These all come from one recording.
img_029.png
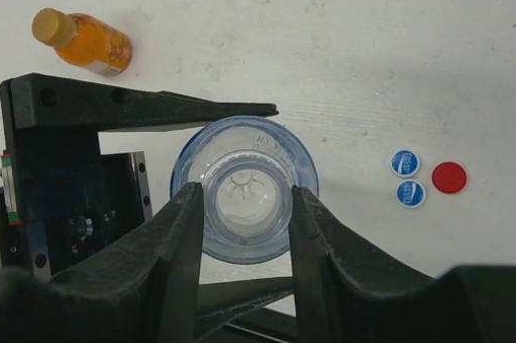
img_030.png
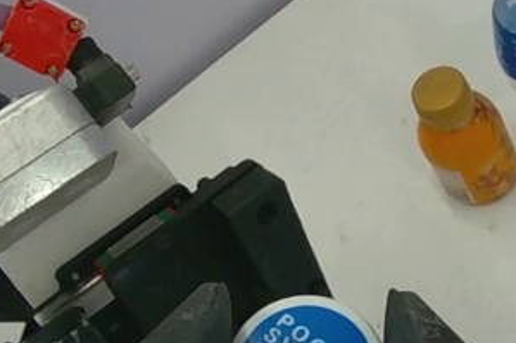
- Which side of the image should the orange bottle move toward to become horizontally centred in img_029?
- right
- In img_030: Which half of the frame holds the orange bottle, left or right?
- right
